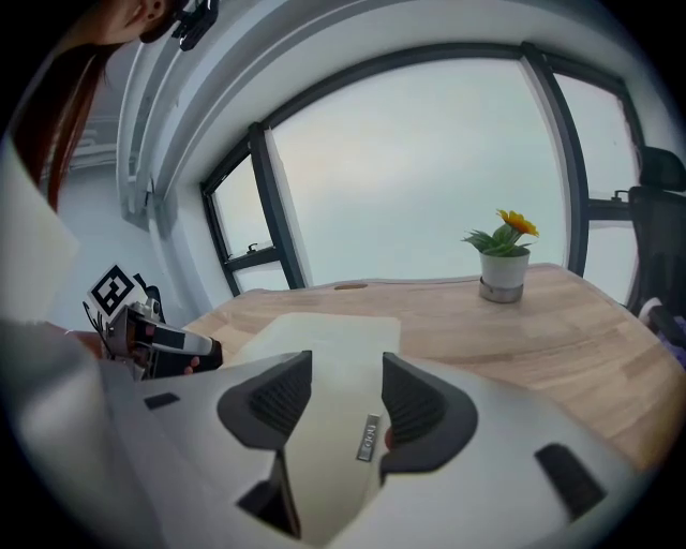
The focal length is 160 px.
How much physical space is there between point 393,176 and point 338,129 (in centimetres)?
40.7

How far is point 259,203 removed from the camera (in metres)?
1.039

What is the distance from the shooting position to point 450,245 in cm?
70.5

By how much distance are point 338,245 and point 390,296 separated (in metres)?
0.600

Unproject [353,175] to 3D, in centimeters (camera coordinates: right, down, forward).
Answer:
(3.8, -51.0, 76.6)

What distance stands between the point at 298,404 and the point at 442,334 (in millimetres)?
258

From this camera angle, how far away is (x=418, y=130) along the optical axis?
0.568 metres

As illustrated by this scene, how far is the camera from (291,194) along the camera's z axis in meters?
0.951

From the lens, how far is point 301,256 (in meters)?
1.092

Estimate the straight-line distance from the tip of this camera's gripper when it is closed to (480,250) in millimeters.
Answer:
353

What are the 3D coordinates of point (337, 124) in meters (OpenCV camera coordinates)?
(-0.047, -0.796, 0.688)

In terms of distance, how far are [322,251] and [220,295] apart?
3.952ft

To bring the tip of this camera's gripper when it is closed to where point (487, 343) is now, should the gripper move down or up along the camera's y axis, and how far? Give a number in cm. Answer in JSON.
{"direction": "down", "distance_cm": 5.5}

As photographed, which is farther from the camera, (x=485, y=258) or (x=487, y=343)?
(x=485, y=258)

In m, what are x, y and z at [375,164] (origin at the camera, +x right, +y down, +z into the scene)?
(0.147, -0.537, 0.705)

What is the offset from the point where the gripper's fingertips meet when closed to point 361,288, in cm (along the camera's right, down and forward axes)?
(5.8, -0.2, 41.1)

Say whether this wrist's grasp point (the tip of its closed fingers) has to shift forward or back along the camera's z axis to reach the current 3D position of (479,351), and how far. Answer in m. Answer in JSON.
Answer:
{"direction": "forward", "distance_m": 0.078}

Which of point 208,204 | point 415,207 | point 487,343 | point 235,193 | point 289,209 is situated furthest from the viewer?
point 208,204

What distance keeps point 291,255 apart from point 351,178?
1.977 feet

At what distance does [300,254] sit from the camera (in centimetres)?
108.8

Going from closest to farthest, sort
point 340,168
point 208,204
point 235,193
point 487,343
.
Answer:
point 487,343 → point 340,168 → point 235,193 → point 208,204

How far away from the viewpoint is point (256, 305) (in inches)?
23.73

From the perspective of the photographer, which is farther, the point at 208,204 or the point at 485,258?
the point at 208,204

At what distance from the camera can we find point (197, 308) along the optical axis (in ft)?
5.150

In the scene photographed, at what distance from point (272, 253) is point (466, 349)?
1.177m

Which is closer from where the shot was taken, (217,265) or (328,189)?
(328,189)

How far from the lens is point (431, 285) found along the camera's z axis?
0.417 m
